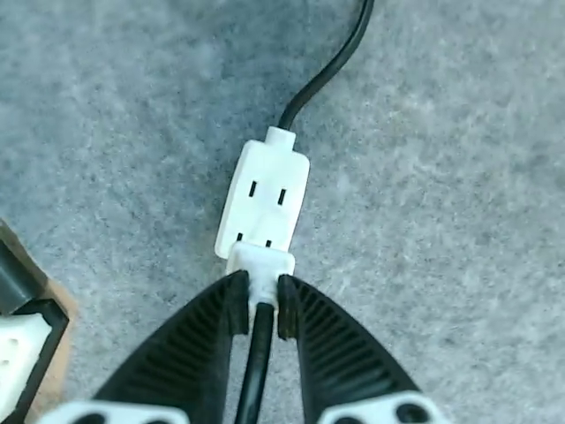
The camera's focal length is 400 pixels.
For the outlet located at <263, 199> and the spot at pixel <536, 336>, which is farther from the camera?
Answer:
spot at pixel <536, 336>
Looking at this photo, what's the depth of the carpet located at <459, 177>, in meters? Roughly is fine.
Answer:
0.18
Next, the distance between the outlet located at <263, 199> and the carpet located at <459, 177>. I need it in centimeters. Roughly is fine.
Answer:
9
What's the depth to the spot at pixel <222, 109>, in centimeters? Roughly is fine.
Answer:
18
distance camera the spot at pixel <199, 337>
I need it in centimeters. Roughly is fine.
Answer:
10
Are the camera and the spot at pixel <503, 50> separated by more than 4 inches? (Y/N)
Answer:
Y
